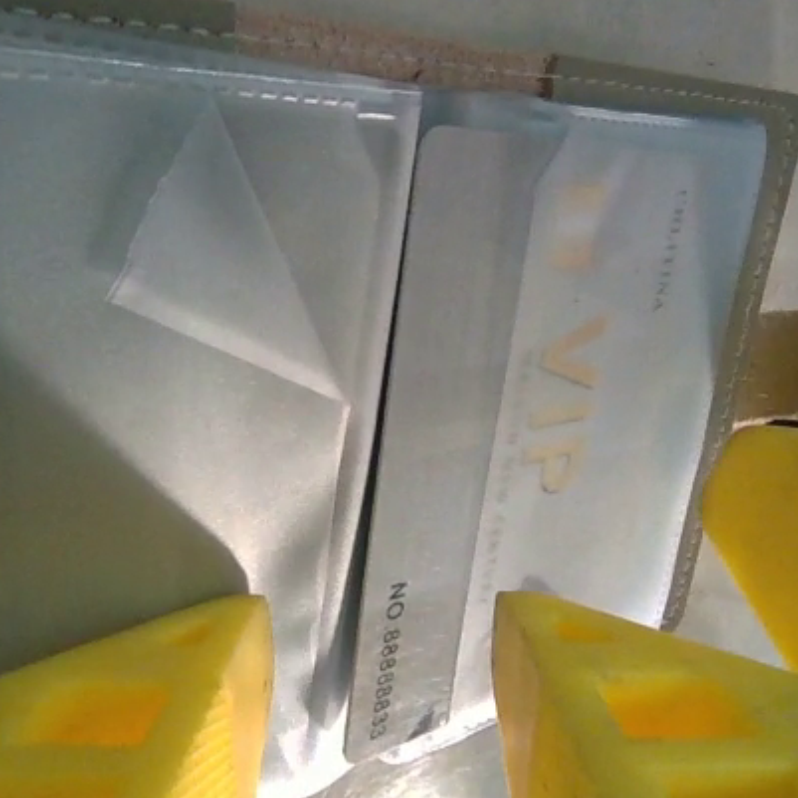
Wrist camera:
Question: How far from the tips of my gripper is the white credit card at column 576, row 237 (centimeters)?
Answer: It measures 5.6 centimeters.

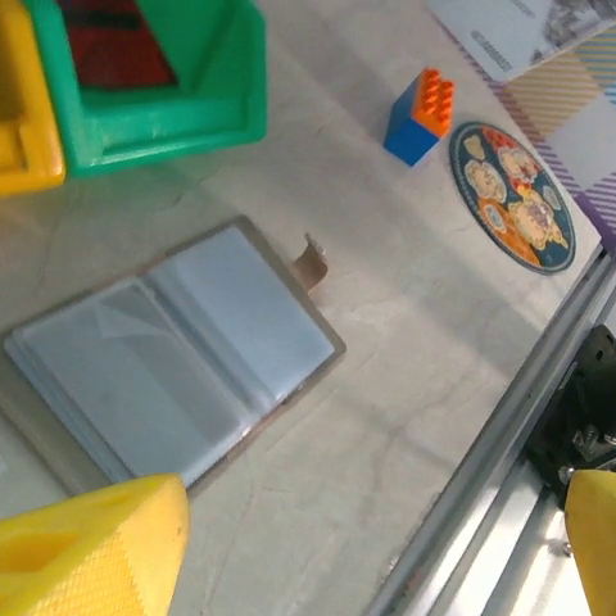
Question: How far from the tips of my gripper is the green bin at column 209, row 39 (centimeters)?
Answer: It measures 29.7 centimeters.

